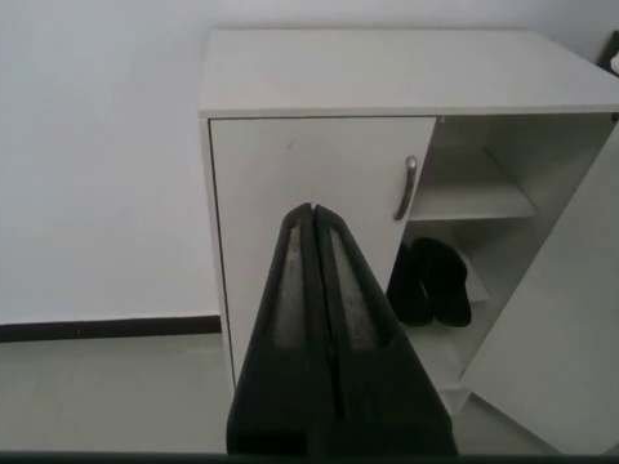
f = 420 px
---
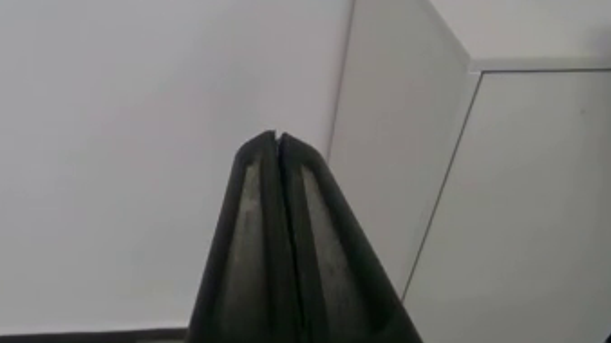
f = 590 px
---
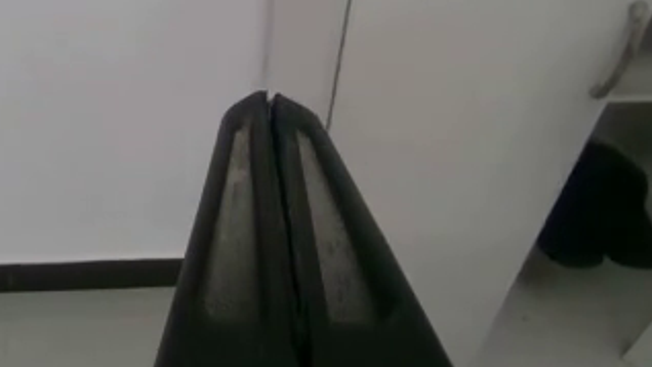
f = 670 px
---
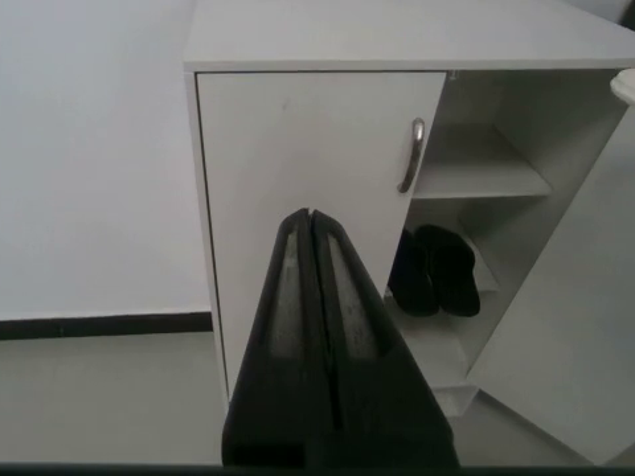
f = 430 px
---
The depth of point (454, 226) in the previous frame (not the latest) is 64.3 centimeters.
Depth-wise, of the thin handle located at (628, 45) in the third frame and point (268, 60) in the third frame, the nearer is the thin handle located at (628, 45) in the third frame.
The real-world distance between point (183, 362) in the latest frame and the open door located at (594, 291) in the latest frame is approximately 76.7 centimeters.
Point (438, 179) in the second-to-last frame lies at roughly 58.4 centimeters from the camera.
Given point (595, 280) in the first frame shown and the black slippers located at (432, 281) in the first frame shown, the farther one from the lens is the black slippers located at (432, 281) in the first frame shown.
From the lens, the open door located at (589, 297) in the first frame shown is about 59.9 centimeters away.
